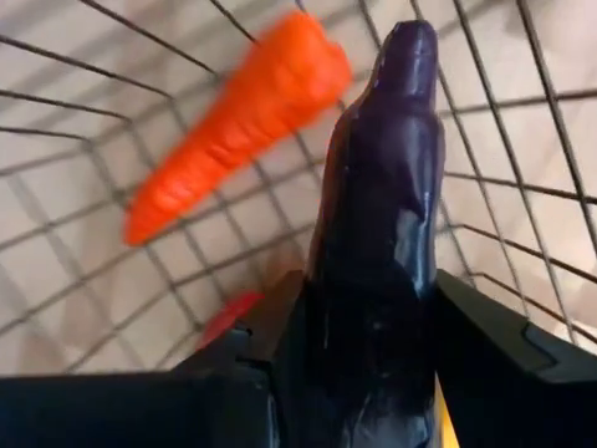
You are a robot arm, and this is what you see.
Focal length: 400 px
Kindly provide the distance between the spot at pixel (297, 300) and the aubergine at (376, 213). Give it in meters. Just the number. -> 0.025
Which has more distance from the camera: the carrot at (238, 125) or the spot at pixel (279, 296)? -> carrot at (238, 125)
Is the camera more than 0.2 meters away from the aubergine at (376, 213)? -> no
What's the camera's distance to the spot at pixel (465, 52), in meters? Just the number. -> 0.179
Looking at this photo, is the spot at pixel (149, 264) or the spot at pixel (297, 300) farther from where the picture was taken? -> spot at pixel (149, 264)
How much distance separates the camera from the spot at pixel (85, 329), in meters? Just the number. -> 0.249
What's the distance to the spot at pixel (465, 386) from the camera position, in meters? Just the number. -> 0.077
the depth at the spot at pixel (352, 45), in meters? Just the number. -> 0.184
